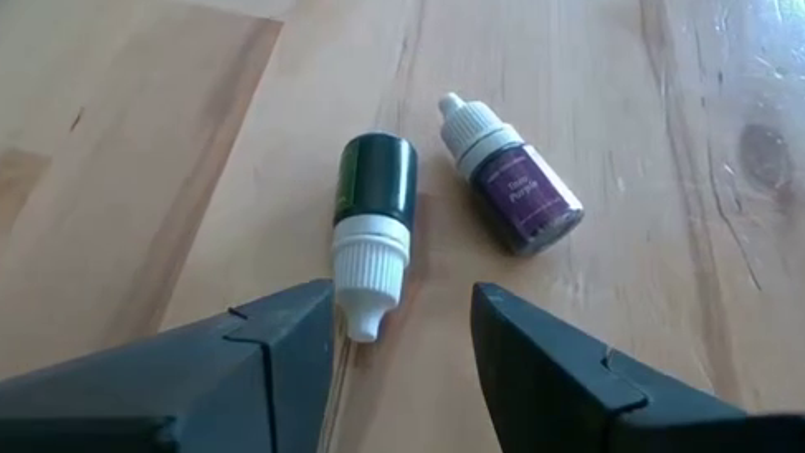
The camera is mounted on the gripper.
(1) Before I go further, how long is the green bottle at (374,209)?
Solution: 5.1 cm
(2) Teleop here, how wide is the green bottle at (374,209) so I can set the jaws?
Solution: 1.7 cm
(3) What's the camera depth reading for the dark maroon bottle at (518,187)?
Solution: 13.0 cm
